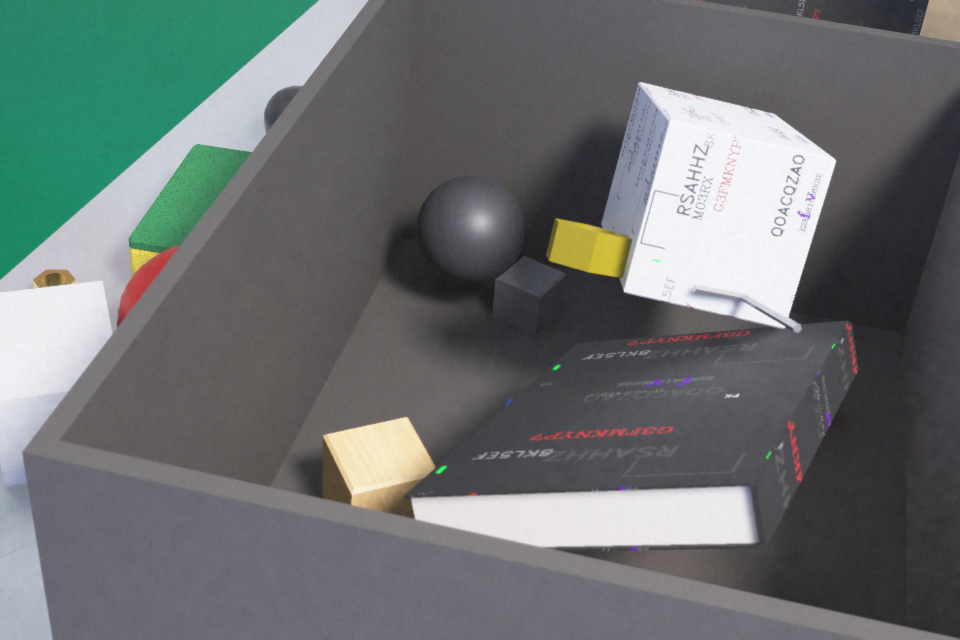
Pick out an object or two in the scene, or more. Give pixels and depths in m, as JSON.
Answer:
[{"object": "nut", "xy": [588, 248], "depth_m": 0.587}, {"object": "book", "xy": [651, 443], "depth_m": 0.481}]

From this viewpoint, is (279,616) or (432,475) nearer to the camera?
(279,616)

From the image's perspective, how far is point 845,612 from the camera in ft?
1.981

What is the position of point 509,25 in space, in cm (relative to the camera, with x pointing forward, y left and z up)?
(72.4, -1.5, 15.1)

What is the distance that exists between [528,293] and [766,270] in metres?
0.177

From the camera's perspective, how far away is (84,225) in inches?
31.80

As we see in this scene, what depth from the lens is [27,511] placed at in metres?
0.623

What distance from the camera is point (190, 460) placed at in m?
0.527

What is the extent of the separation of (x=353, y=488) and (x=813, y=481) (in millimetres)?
226

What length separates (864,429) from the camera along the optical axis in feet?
2.309

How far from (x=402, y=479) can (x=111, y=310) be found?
23.2 centimetres

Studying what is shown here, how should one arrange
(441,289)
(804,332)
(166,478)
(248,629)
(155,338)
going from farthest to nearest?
(441,289) > (804,332) > (155,338) > (248,629) > (166,478)

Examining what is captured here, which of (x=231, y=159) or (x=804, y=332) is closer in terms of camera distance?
(x=804, y=332)

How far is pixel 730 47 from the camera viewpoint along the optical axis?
2.306 feet

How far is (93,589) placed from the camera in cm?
43.4

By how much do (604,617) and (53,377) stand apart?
1.069ft

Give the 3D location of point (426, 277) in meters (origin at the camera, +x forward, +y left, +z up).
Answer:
(0.784, 0.030, 0.024)

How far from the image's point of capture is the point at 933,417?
0.635 meters
